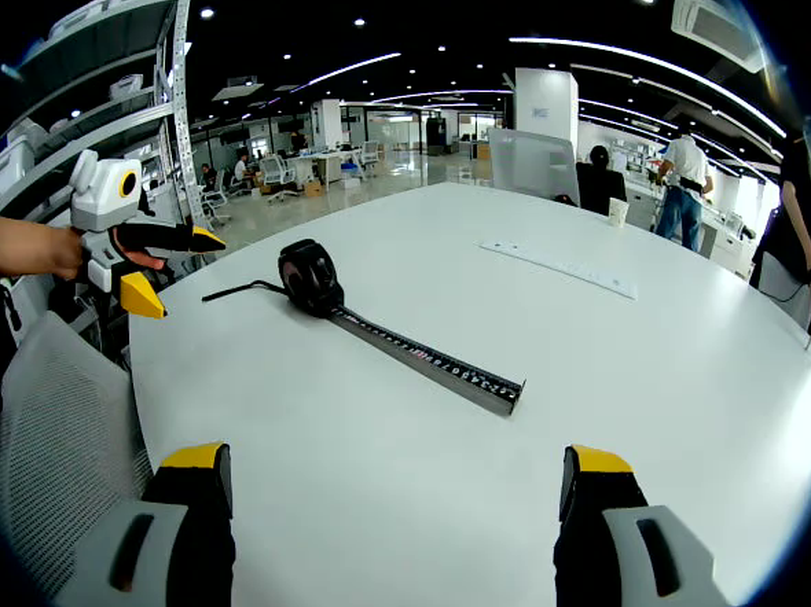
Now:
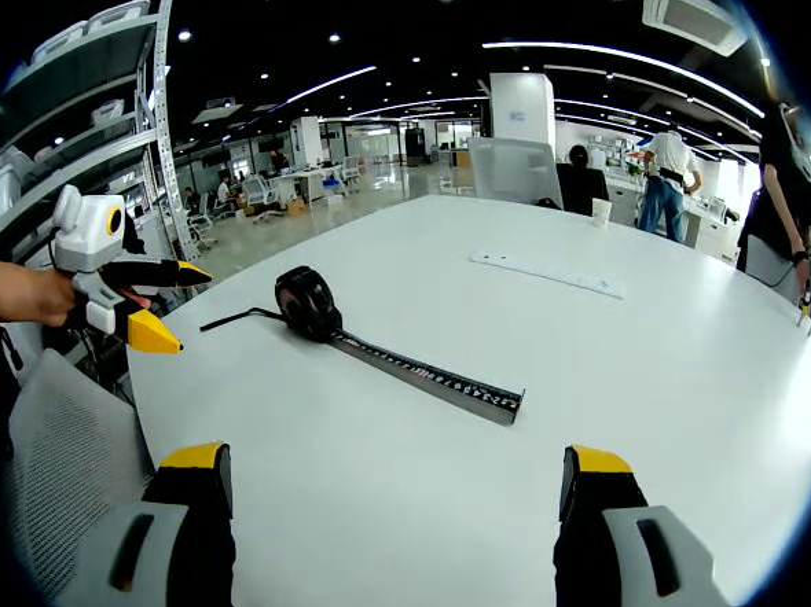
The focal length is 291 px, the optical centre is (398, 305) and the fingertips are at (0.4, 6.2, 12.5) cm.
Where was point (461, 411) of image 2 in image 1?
[459, 398]
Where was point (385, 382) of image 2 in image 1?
[384, 362]
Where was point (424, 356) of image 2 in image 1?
[425, 338]
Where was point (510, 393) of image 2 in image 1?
[509, 382]
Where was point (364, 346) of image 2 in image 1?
[364, 324]
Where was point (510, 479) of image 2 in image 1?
[504, 474]
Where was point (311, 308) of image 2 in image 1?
[313, 282]
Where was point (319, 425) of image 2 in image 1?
[312, 401]
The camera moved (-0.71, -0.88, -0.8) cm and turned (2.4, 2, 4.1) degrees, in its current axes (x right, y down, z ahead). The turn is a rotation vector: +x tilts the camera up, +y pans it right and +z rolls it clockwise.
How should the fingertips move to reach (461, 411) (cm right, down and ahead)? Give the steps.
In image 1: (459, 398)
Lens distortion: small
Corrected for the turn = (459, 398) rotated by (-2.4, -2, -4.1) degrees = (456, 407)
Parallax in x = 456 − 461 = -5 px, too small to triangulate
Depth by eye ≈ 23.4 cm
Right of the camera ≈ 5.4 cm
Down from the camera ≈ 9.1 cm
From the fingertips = (right, down, depth) − fingertips = (5.4, 9.1, 23.4) − (0.4, 6.2, 12.5) = (5.0, 2.9, 10.9) cm
Would the fingertips close on that exact spot? no
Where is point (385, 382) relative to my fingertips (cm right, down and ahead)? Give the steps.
In image 1: (384, 362)
Lens distortion: small
Corrected for the turn = (384, 362) rotated by (-2.4, -2, -4.1) degrees = (378, 376)
Parallax in x = 378 − 385 = -7 px, too small to triangulate
Depth by eye ≈ 27.1 cm
Right of the camera ≈ -1.2 cm
Down from the camera ≈ 7.4 cm
From the fingertips = (right, down, depth) − fingertips = (-1.2, 7.4, 27.1) − (0.4, 6.2, 12.5) = (-1.6, 1.2, 14.6) cm
Would the fingertips close on that exact spot? no
